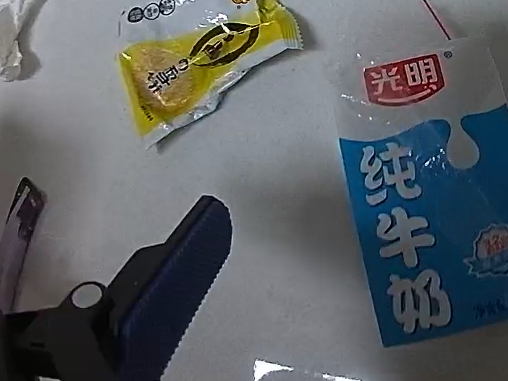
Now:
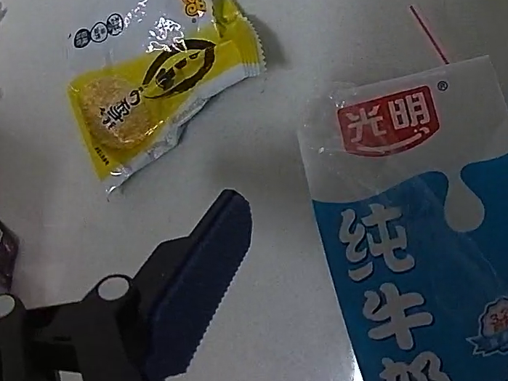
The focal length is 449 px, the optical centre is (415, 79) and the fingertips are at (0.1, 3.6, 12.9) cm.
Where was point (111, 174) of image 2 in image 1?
[152, 130]
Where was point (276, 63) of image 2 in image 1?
[308, 46]
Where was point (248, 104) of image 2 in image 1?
[280, 79]
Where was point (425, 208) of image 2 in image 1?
[431, 148]
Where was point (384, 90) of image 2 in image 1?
[402, 55]
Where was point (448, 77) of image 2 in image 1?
[453, 49]
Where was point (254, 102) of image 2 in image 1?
[285, 78]
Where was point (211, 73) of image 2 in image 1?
[254, 47]
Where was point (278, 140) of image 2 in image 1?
[305, 109]
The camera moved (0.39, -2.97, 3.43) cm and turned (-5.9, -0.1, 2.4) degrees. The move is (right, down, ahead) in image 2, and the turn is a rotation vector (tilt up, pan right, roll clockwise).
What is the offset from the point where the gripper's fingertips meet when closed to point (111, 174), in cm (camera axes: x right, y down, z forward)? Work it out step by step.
Same point in image 1: (152, 130)
Lens distortion: too large to triangulate
Depth by eye ~ 15.0 cm
Right of the camera ~ -12.5 cm
Down from the camera ~ 3.9 cm
Offset = (right, down, depth) - fingertips = (-12.5, 3.9, 15.0) - (0.1, 3.6, 12.9) = (-12.6, 0.3, 2.1) cm
Is that point where the fingertips would close? no
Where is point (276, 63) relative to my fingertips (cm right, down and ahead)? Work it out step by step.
Same point in image 1: (308, 46)
Lens distortion: small
Corrected for the turn = (308, 46) rotated by (5.9, 0.1, -2.4) degrees = (305, 4)
Parallax in y = 4 - 63 = -59 px
Pixels from centre = 4 - 79 = -75 px
Depth = (focal length * move down - pixels from centre * move ahead) / parallax = (449 * (-2.97) - (-75) * 3.43) / (-59) = (-1333.53 - (-257.25)) / (-59) = -1076.28 / (-59) = 18.2 cm
Right of the camera ~ -5.8 cm
Down from the camera ~ -0.7 cm
Offset = (right, down, depth) - fingertips = (-5.8, -0.7, 18.2) - (0.1, 3.6, 12.9) = (-5.9, -4.3, 5.3) cm
Is that point where the fingertips would close? no
